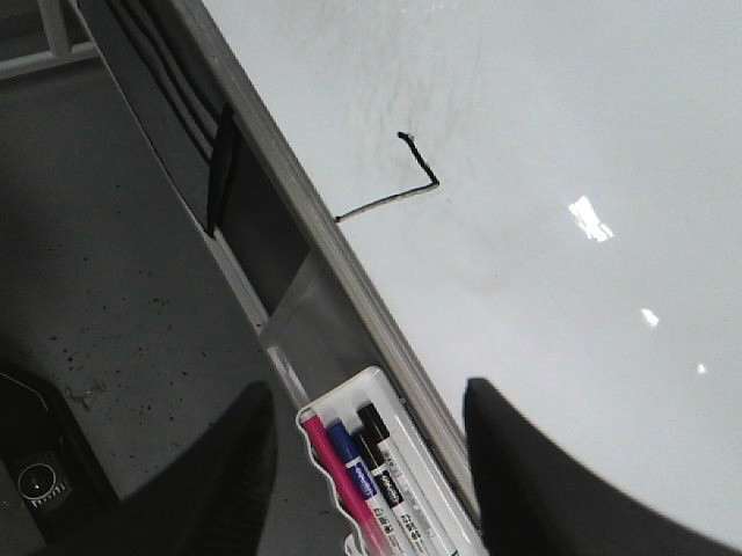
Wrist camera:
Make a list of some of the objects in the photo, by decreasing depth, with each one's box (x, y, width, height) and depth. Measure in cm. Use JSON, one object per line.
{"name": "black plastic part", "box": [0, 363, 118, 179], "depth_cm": 85.5}
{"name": "black plastic part", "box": [206, 104, 35, 132], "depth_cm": 55.6}
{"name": "white marker tray", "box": [296, 367, 191, 189], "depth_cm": 48.7}
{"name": "blue marker", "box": [327, 420, 86, 136], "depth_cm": 47.0}
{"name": "pink marker", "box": [300, 409, 93, 147], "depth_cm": 45.6}

